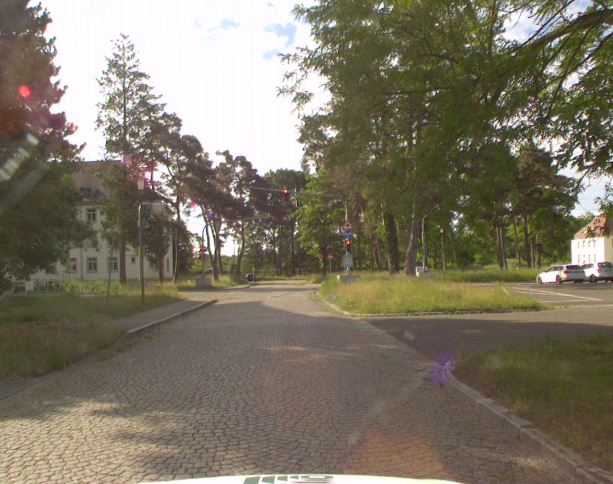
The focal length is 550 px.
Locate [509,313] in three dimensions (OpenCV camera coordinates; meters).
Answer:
(6.44, 2.27, 17.80)

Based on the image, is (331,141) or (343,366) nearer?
(343,366)

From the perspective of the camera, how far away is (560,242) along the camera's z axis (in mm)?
9274

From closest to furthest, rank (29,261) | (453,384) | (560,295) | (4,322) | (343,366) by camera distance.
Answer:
1. (453,384)
2. (343,366)
3. (29,261)
4. (4,322)
5. (560,295)

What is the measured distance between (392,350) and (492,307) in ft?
31.2

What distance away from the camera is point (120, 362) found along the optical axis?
9775 millimetres

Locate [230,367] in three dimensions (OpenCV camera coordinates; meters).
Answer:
(-1.22, 1.96, 8.62)

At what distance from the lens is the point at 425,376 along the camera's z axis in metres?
8.00

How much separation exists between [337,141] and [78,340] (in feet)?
20.5

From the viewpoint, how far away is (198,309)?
24291 millimetres

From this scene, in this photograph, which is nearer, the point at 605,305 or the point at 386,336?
the point at 386,336

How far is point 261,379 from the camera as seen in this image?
7546 mm

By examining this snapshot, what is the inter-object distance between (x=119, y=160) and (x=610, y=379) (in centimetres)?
5768

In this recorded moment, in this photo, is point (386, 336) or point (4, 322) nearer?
point (386, 336)

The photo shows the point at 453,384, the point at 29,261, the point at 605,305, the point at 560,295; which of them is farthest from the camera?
the point at 560,295

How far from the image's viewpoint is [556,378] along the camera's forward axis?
606 cm

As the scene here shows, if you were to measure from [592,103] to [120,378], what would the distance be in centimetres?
694

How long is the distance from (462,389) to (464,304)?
41.6ft

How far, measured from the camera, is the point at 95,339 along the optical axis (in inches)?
458

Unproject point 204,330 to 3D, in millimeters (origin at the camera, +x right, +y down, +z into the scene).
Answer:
(-2690, 2320, 14373)

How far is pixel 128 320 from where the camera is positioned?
17.1m

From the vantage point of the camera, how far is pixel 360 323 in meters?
16.1

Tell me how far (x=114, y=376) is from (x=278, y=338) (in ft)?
15.6
